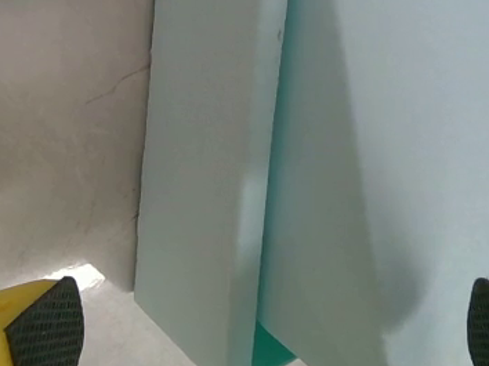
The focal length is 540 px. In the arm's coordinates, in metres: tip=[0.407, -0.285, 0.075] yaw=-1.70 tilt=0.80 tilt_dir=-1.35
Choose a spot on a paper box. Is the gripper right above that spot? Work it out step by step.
Paper box: at (390, 130)
Spot straight below the gripper: (202, 267)
Error right in the picture ~ 0.026 m
Error up in the picture ~ 0.028 m
Picture right, in the arm's axes = (cos(yaw), sin(yaw)) = (cos(-1.70), sin(-1.70)) = (-0.129, -0.992)
Picture up, in the arm's axes = (-sin(yaw), cos(yaw)) = (0.992, -0.129)
Move = error right * picture right + error up * picture up = 0.026 * (-0.129, -0.992) + 0.028 * (0.992, -0.129) = (0.024, -0.029) m
Goal = tip + move = (0.407, -0.285) + (0.024, -0.029) = (0.431, -0.314) m
Length of the move = sqrt(0.024**2 + (-0.029)**2) = 0.038 m
Lined up (within 0.02 m)? 0.038 >= 0.02, so no
